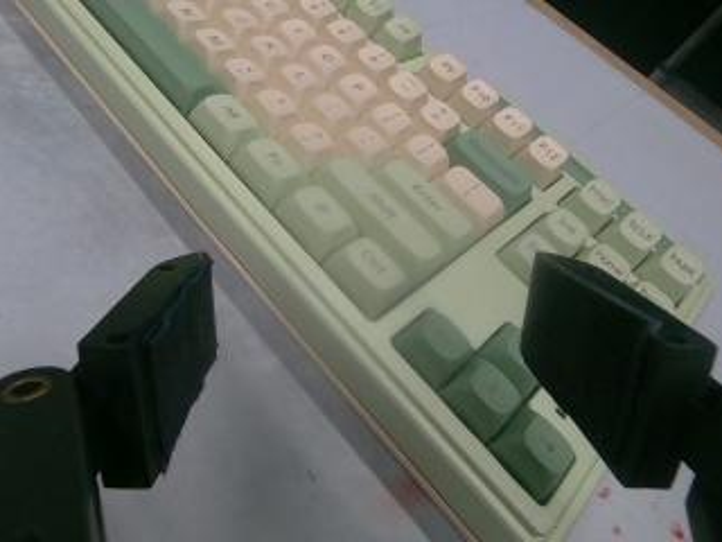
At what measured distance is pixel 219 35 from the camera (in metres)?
0.183

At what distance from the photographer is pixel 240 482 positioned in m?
0.125

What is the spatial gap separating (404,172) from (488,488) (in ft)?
0.336

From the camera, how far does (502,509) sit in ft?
0.414

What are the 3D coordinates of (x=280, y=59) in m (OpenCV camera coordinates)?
(-0.031, -0.081, 0.187)

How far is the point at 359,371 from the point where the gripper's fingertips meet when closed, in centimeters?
3.3

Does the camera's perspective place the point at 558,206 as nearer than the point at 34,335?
No

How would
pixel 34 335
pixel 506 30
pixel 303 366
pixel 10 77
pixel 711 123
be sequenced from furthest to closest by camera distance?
pixel 711 123
pixel 506 30
pixel 10 77
pixel 303 366
pixel 34 335

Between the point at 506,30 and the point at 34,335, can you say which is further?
the point at 506,30

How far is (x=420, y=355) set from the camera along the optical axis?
13.7 cm

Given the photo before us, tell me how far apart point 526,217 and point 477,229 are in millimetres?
27

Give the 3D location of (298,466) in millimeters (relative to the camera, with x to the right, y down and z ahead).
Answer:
(-17, 53, 132)

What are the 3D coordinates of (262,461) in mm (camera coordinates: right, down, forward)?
(-26, 51, 130)

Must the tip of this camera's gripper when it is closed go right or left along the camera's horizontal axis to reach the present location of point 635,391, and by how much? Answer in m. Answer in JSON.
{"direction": "right", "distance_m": 0.039}

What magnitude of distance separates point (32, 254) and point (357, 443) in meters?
0.110

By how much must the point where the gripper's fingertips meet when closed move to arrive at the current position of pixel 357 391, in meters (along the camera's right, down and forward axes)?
(-0.003, 0.028, 0.029)

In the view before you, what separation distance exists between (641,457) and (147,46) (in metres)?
0.183

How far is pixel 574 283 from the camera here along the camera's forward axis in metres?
0.088

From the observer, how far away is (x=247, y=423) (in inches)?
5.27

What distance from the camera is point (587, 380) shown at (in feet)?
0.278

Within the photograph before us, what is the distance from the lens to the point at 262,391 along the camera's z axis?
0.461ft

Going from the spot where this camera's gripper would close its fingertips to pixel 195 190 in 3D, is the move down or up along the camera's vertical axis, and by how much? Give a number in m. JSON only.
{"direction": "up", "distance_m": 0.032}

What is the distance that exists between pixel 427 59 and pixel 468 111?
4.0cm

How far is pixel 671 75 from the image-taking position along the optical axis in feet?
4.689

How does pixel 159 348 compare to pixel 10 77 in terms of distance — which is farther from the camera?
pixel 10 77

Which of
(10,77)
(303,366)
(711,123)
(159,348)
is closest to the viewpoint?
(159,348)

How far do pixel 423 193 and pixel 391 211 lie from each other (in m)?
0.018
